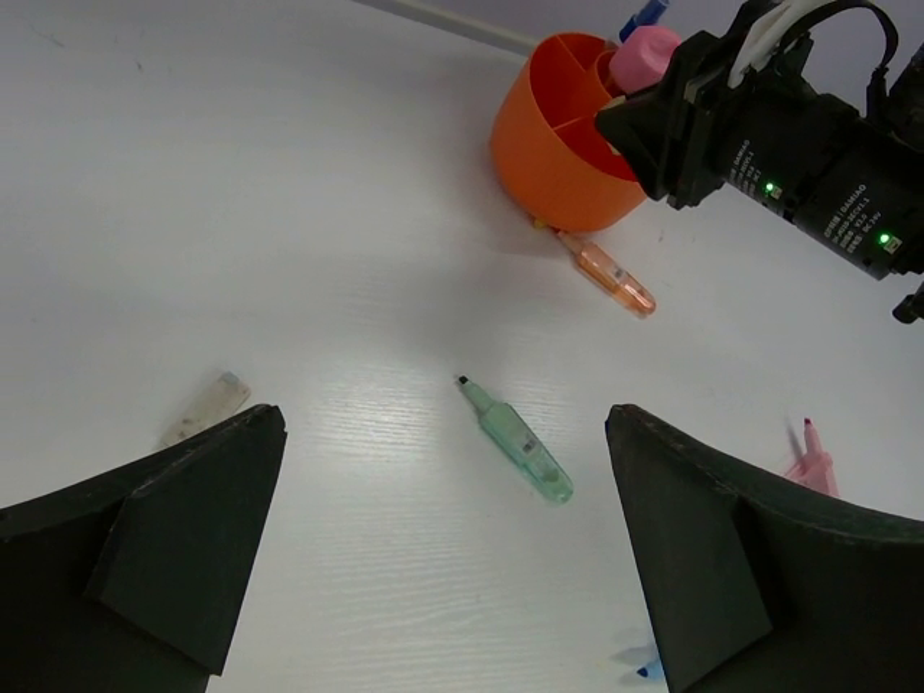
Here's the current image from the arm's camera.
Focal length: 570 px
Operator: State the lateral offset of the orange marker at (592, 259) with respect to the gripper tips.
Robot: right: 0.116m
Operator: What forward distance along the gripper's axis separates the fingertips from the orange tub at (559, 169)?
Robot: 0.289m
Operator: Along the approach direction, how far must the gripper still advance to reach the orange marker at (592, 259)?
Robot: 0.290m
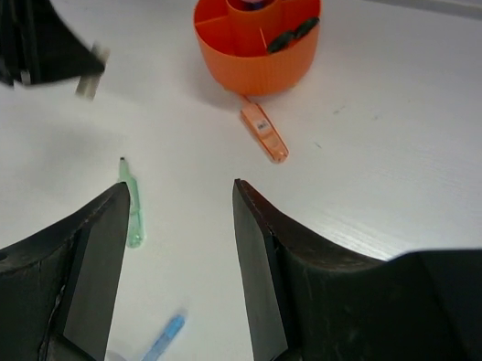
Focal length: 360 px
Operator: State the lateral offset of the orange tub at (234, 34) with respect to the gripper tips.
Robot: right: 0.056m
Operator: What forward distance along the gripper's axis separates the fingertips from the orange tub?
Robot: 0.291m
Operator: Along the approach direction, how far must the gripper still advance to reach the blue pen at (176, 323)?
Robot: 0.013m
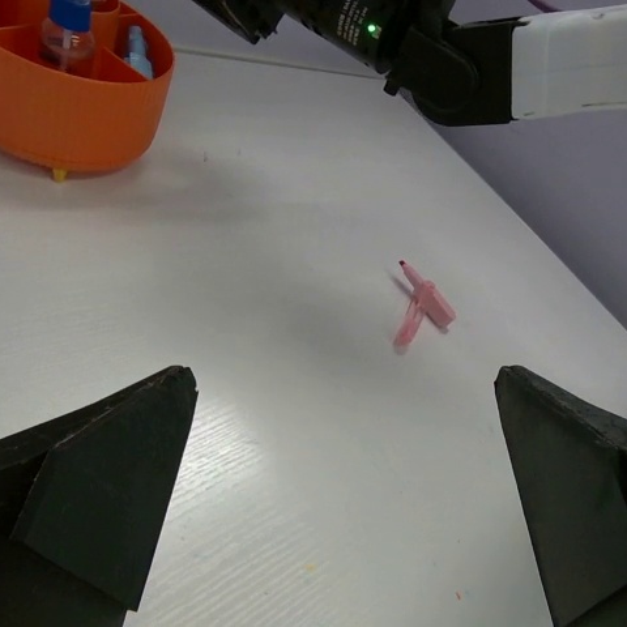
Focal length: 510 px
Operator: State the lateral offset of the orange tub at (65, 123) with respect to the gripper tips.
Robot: left: 0.200m
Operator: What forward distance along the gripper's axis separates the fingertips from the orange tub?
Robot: 0.247m
